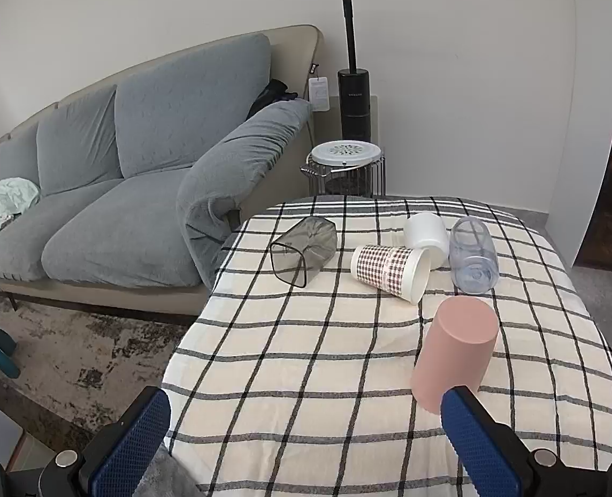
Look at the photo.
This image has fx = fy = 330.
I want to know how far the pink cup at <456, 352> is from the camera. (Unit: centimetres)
Roughly 23.8 centimetres.
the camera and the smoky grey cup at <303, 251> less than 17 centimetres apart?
No
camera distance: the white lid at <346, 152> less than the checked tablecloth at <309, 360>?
No
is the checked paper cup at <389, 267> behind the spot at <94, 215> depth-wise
No
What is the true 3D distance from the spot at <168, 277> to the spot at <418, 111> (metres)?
That's roughly 1.187 metres.
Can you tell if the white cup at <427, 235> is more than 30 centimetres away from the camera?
Yes
